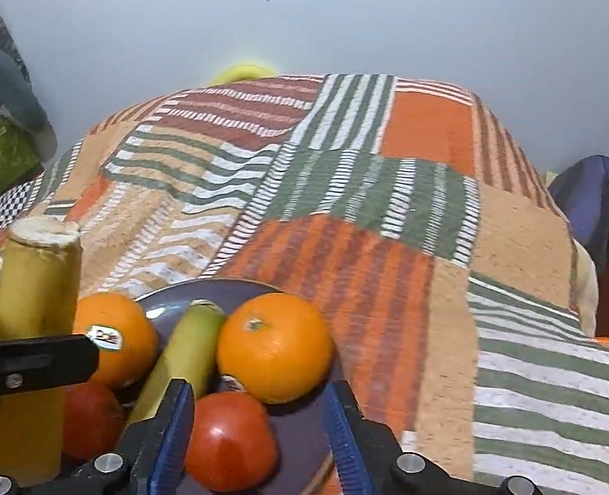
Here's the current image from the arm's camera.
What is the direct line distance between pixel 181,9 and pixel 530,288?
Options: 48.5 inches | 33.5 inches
48.5 inches
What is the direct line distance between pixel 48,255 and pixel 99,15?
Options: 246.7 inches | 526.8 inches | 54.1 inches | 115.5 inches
54.1 inches
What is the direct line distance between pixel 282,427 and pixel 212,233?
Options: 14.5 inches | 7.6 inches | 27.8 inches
7.6 inches
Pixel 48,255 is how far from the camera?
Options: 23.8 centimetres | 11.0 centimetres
11.0 centimetres
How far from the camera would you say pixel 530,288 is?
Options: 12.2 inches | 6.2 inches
12.2 inches
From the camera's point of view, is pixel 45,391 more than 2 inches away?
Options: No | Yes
Yes
